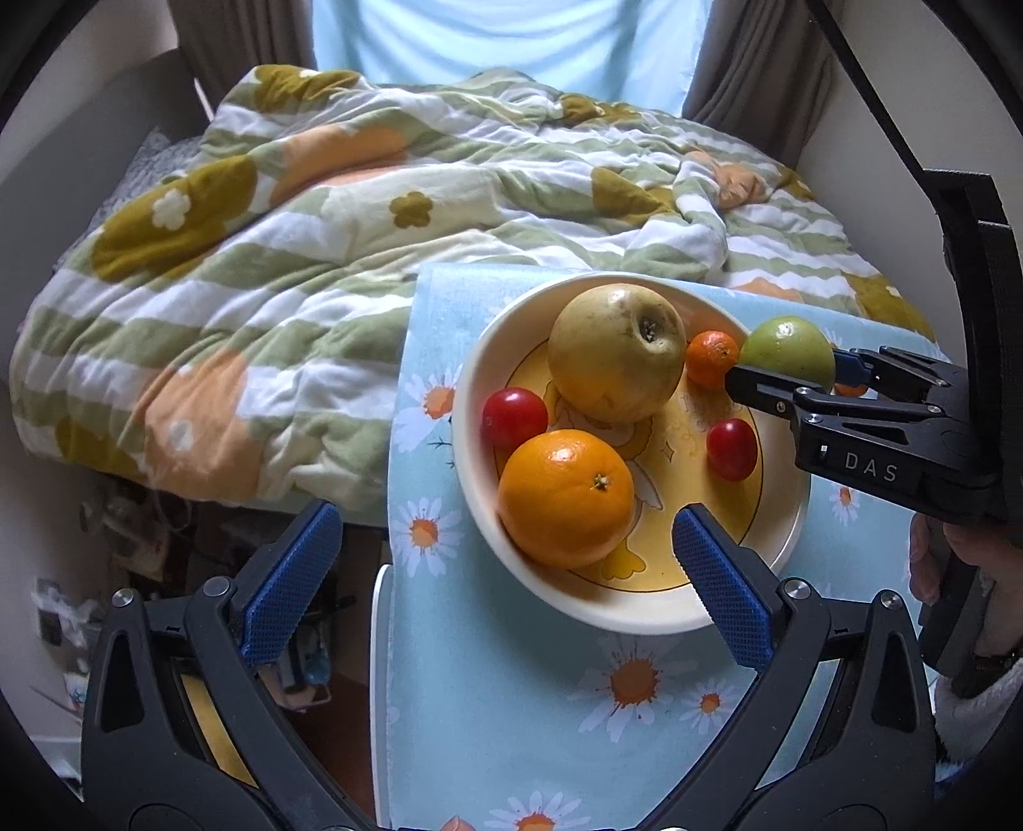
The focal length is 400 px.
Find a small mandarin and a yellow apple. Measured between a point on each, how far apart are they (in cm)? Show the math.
Small mandarin: pixel (711, 358), depth ≈ 20.7 cm
Yellow apple: pixel (617, 351), depth ≈ 16.8 cm
Gap across the image ≈ 6.9 cm
Depth gap = 20.7 − 16.8 = 3.9 cm
Distance = √(gap across the image² + depth gap²) = √(6.9² + 3.9²) = 7.9 cm
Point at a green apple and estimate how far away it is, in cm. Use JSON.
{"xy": [789, 348], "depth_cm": 15.6}
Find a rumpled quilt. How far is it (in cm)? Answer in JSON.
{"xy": [320, 256], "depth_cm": 51.7}
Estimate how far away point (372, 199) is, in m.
0.528
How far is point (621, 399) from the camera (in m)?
0.176
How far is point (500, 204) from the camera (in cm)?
57.8
